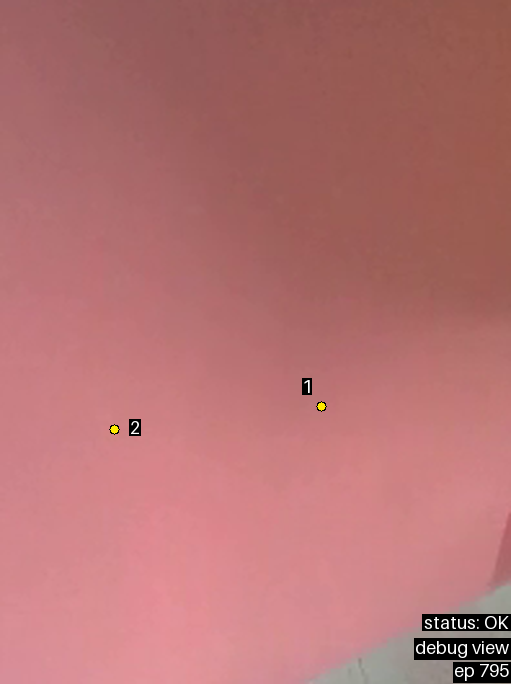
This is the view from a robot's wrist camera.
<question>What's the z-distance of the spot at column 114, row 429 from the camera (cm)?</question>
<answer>8</answer>
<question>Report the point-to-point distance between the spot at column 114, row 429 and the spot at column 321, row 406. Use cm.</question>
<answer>2</answer>
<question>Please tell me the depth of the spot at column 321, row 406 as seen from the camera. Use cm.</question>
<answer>8</answer>
